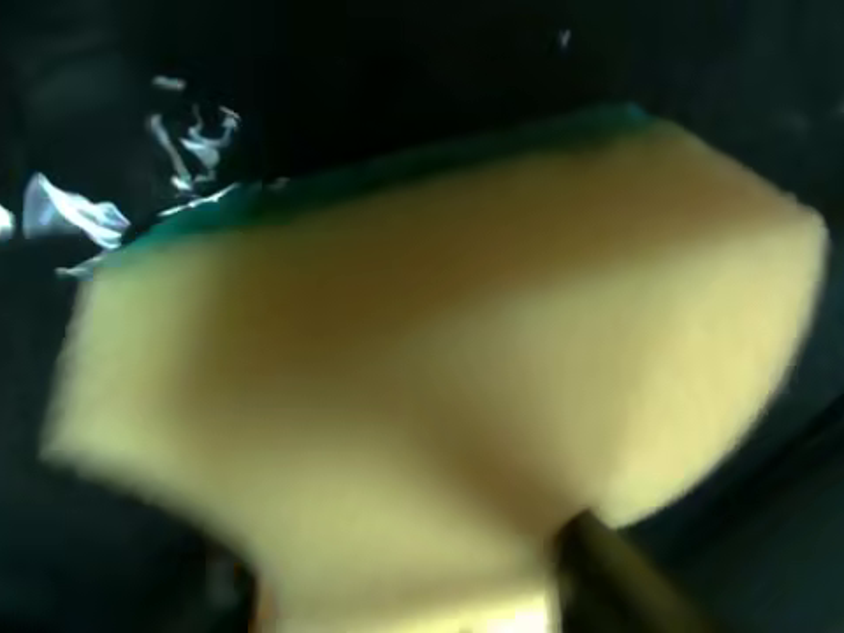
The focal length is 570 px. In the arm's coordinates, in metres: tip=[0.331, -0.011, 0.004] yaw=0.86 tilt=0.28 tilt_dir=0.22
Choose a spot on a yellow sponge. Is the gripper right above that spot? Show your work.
Yellow sponge: at (421, 354)
Going straight down, the gripper lands at: (399, 519)
Gap right in the picture: about 0.001 m
Gap up in the picture: about 0.040 m
Picture right, in the arm's axes = (cos(yaw), sin(yaw)) = (cos(0.86), sin(0.86)) = (0.652, 0.758)
Picture up, in the arm's axes = (-sin(yaw), cos(yaw)) = (-0.758, 0.652)
Move = gap right * picture right + gap up * picture up = 0.001 * (0.652, 0.758) + 0.040 * (-0.758, 0.652) = (-0.030, 0.027) m
Target = tip + move = (0.331, -0.011) + (-0.030, 0.027) = (0.301, 0.016) m
Length of the move = sqrt((-0.030)^2 + 0.027^2) = 0.040 m
Lined up (within 0.02 m)? 0.040 >= 0.02, so no
